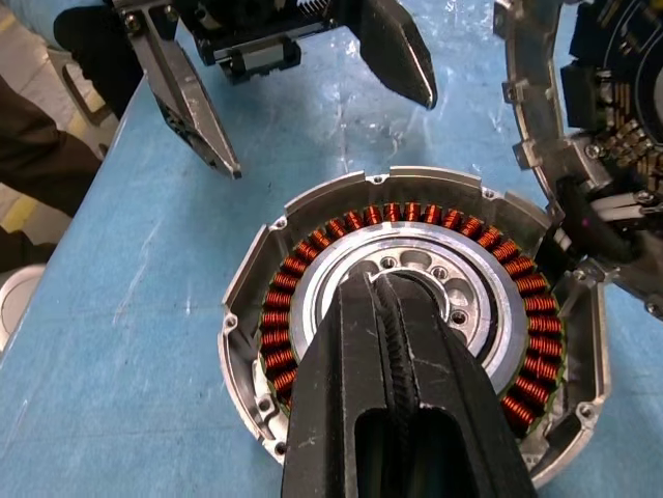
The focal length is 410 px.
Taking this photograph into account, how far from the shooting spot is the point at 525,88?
98 mm

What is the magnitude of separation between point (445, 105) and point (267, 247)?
0.433 feet

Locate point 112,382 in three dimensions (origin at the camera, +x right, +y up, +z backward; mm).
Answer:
(-69, -43, -133)

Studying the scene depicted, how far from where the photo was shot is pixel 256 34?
0.170 m

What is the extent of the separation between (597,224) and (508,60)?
0.045 metres

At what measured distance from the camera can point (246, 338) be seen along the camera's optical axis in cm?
11.2

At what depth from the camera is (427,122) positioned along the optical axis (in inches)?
7.74

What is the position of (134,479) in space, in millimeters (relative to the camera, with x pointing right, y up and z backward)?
(-53, -63, -112)

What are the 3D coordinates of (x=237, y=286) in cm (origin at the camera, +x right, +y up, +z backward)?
(-2.4, -1.0, -11.2)

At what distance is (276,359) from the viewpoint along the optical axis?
10.3cm

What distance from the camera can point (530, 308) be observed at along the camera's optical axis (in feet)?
0.334

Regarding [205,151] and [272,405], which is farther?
[205,151]

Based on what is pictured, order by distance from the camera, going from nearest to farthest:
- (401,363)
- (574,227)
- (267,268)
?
(401,363) < (574,227) < (267,268)

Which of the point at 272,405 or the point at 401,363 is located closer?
the point at 401,363

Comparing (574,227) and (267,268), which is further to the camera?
(267,268)

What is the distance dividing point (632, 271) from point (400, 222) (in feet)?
0.187

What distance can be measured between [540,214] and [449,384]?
0.228ft

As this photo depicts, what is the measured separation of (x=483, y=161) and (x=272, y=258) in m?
0.105

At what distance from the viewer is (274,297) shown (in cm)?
11.4

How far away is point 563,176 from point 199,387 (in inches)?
4.58

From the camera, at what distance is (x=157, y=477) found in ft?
0.367

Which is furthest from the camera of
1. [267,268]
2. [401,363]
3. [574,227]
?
[267,268]

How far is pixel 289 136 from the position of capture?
0.658ft
